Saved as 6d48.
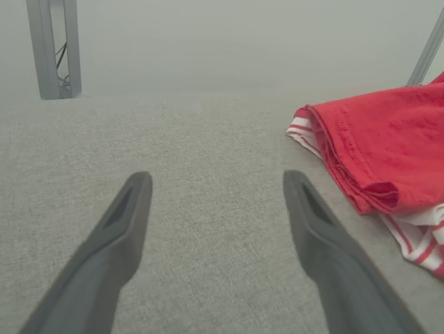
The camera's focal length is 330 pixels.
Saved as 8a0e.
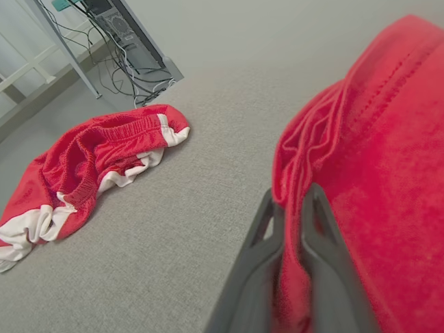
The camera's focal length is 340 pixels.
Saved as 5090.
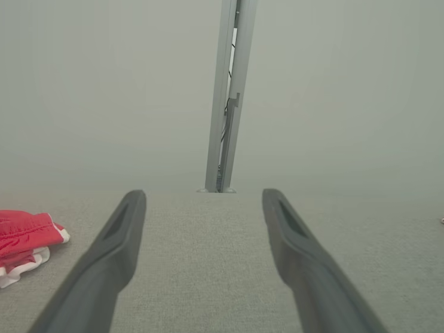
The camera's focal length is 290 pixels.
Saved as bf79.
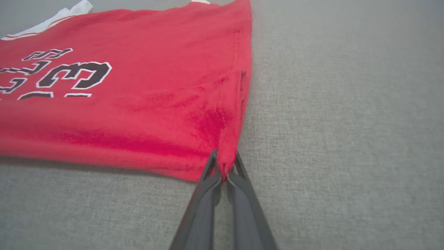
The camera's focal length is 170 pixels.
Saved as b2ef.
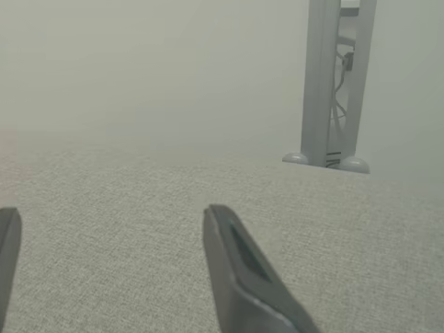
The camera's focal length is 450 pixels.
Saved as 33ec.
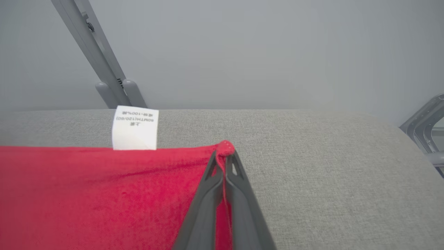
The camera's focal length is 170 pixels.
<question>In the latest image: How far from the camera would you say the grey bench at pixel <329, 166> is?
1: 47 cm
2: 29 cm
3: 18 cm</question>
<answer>3</answer>
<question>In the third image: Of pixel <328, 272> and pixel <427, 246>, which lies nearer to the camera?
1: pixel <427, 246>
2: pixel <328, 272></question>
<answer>2</answer>
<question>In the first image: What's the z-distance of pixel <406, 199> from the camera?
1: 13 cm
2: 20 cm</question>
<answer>2</answer>
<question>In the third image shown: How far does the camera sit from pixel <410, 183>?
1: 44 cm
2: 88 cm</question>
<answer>2</answer>
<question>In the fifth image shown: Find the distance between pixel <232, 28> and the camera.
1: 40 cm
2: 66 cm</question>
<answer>2</answer>
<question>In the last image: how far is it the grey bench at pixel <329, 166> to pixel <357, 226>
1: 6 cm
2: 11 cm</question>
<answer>1</answer>
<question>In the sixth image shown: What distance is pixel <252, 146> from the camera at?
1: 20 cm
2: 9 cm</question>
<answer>1</answer>
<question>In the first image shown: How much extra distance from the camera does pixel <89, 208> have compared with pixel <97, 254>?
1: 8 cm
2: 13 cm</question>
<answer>2</answer>
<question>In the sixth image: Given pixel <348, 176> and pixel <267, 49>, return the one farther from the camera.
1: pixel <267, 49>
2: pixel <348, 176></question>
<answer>1</answer>
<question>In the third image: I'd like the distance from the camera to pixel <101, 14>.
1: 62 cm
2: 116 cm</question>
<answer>1</answer>
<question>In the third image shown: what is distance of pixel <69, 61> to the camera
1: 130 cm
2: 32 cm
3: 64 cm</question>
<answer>3</answer>
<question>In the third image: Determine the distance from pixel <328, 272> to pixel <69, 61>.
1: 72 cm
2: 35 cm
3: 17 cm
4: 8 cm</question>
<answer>1</answer>
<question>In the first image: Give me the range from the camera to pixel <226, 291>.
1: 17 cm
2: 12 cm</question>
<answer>1</answer>
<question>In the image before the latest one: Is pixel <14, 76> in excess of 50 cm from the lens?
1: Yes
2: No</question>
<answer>1</answer>
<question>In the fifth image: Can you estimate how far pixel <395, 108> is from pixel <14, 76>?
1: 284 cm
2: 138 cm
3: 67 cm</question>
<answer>3</answer>
